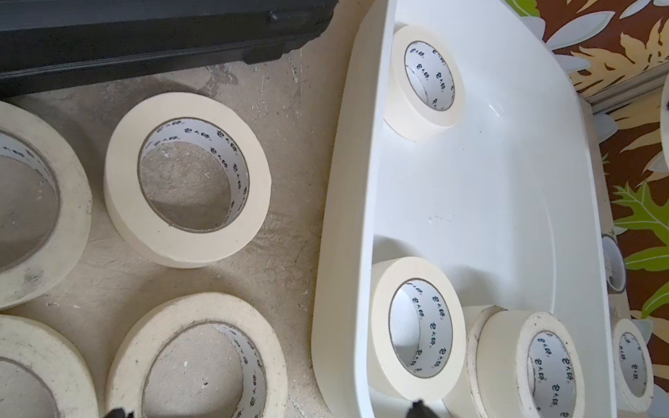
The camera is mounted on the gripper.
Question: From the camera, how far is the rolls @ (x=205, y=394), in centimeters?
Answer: 24 cm.

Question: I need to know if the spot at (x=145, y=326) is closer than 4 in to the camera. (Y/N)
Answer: N.

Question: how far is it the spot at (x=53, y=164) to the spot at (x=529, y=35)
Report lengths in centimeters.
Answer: 52 cm.

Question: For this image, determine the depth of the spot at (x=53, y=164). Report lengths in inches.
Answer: 7 in.

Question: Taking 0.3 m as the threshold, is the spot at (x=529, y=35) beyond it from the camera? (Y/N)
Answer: Y.

